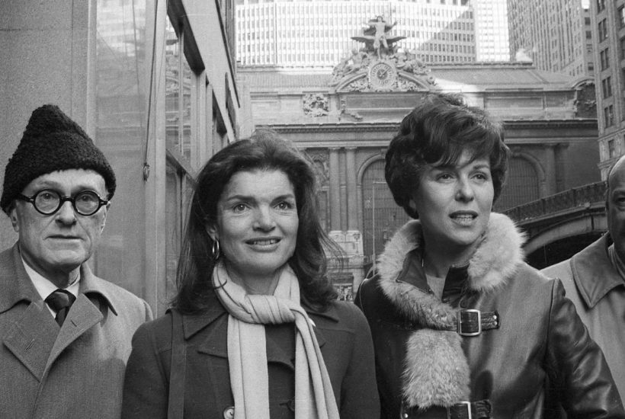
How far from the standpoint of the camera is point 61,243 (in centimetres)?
217

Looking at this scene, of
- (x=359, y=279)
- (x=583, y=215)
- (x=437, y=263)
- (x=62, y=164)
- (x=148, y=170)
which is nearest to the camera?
(x=62, y=164)

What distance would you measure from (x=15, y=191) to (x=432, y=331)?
1.54 metres

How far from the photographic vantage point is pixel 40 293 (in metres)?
2.19

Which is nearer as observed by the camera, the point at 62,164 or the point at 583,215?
the point at 62,164

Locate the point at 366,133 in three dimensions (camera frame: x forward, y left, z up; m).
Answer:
(46.12, -3.76, 5.24)

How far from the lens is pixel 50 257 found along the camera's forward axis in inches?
84.7

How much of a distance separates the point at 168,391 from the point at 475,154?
141 cm

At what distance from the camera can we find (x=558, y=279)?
2.50 metres

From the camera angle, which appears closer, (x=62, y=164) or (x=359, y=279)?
(x=62, y=164)

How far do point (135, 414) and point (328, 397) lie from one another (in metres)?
0.60

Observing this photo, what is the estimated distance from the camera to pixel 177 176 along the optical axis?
23.5 ft

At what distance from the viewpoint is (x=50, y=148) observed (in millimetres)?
2223

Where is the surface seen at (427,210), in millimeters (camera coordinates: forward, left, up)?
(2617, -453, -4)

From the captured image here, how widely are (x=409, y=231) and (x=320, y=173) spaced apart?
52 cm

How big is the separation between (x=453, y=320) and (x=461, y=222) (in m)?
0.37

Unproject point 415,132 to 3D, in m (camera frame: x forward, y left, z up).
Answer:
(2.63, -0.41, 0.30)

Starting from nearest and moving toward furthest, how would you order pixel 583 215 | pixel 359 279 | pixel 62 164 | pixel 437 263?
1. pixel 62 164
2. pixel 437 263
3. pixel 583 215
4. pixel 359 279

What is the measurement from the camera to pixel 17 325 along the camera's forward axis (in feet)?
6.81

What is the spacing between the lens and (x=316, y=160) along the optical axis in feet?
149

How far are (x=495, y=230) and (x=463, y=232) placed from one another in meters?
0.13

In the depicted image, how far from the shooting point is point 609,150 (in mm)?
45406

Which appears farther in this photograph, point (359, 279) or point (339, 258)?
point (359, 279)
